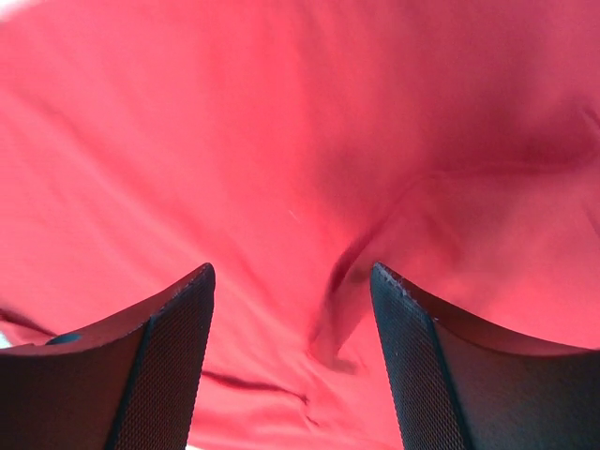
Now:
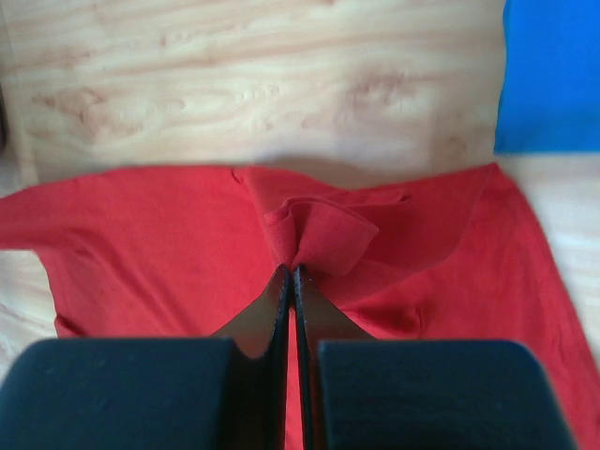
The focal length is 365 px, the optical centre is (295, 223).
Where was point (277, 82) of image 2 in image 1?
out of view
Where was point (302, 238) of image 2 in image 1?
moved
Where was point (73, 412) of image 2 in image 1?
on the gripper
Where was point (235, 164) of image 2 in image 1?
out of view
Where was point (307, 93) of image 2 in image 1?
out of view
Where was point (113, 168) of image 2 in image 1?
out of view
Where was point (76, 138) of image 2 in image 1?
out of view
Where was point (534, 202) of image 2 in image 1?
out of view
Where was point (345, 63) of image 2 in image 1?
out of view
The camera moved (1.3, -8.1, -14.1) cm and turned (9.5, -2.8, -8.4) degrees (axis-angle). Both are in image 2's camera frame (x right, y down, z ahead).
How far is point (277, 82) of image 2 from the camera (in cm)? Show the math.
In image 1: out of view, so can't triangulate
Estimated depth: about 26.4 cm
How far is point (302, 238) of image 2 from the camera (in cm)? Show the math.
In image 1: it moved, so can't triangulate
Estimated depth: about 14.8 cm
